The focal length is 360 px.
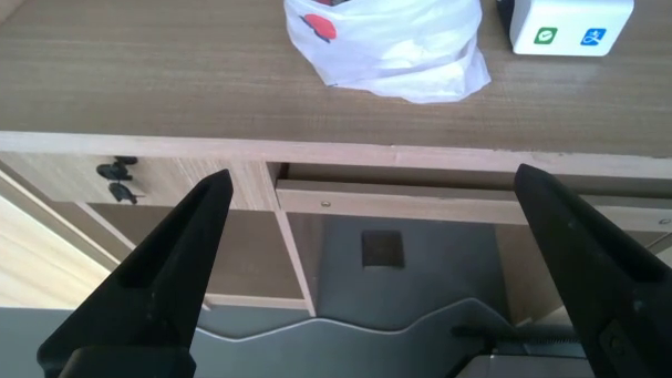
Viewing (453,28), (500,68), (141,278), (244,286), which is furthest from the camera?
(244,286)

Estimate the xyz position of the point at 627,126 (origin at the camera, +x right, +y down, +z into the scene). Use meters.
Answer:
(0.236, -0.050, 0.294)

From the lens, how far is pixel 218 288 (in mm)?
762

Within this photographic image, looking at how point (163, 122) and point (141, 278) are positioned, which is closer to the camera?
point (141, 278)

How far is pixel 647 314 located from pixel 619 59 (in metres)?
0.363

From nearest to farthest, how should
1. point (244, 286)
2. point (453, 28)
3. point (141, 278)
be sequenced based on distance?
point (141, 278)
point (453, 28)
point (244, 286)

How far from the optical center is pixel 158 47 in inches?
14.05

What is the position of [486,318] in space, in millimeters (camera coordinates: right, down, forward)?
(331, 286, 797)

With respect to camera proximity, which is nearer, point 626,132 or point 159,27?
point 626,132

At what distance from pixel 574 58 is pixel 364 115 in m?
0.210

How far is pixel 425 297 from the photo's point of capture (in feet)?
2.720

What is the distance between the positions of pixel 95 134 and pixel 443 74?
0.284m

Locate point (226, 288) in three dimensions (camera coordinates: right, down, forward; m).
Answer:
(-0.229, 0.209, 0.758)

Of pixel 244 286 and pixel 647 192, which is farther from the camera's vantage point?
pixel 244 286

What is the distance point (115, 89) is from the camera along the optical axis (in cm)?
32.8

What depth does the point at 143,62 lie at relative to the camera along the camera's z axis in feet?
1.131

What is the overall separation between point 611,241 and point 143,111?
33.2cm

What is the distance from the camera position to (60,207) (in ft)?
1.526

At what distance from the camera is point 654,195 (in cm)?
38.8

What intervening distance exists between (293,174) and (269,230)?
1.585 ft

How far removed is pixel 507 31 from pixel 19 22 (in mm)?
500

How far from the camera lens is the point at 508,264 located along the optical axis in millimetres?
806

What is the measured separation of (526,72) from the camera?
328 millimetres
